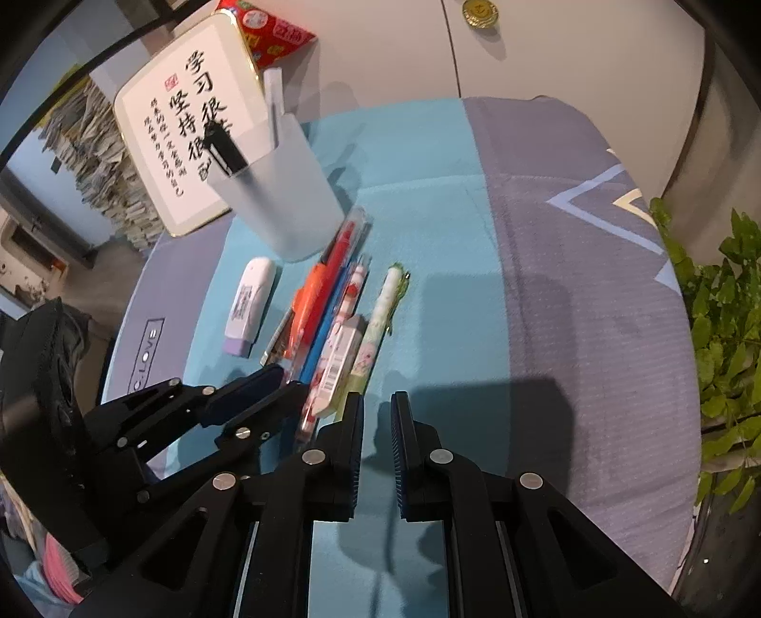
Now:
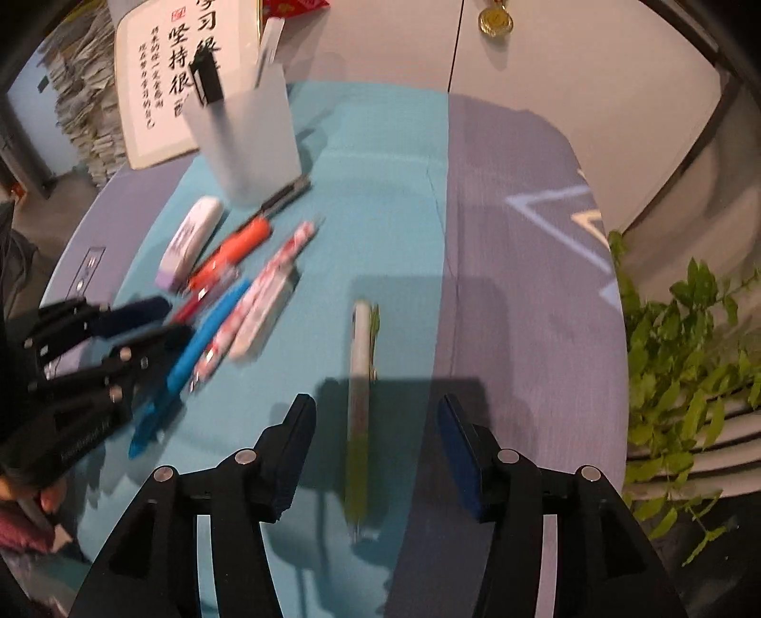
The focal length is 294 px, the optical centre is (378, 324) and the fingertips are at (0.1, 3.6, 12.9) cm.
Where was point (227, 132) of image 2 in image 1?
[259, 194]
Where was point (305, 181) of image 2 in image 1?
[351, 225]
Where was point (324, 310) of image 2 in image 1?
[397, 351]
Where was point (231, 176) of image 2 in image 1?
[275, 233]
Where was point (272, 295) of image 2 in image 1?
[346, 345]
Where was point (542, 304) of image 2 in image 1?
[603, 300]
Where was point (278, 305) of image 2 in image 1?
[351, 354]
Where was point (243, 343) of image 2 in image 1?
[324, 398]
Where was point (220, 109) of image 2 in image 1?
[248, 175]
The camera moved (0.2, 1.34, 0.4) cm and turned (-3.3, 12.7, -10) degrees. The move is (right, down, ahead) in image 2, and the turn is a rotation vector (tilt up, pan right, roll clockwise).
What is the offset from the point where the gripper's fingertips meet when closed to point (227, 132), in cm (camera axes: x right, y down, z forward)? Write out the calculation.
In image 1: (259, 194)
Lens distortion: too large to triangulate
Depth ≈ 13.5 cm
Right of the camera ≈ -9.3 cm
Down from the camera ≈ -11.9 cm
Offset = (right, down, depth) − fingertips = (-9.3, -11.9, 13.5) − (0.1, 3.6, 12.9) = (-9.4, -15.5, 0.6) cm
Between the fingers? no
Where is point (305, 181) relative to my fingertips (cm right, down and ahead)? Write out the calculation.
In image 1: (351, 225)
Lens distortion: too large to triangulate
Depth ≈ 20.0 cm
Right of the camera ≈ -5.5 cm
Down from the camera ≈ -10.9 cm
Offset = (right, down, depth) − fingertips = (-5.5, -10.9, 20.0) − (0.1, 3.6, 12.9) = (-5.6, -14.5, 7.1) cm
Between the fingers? no
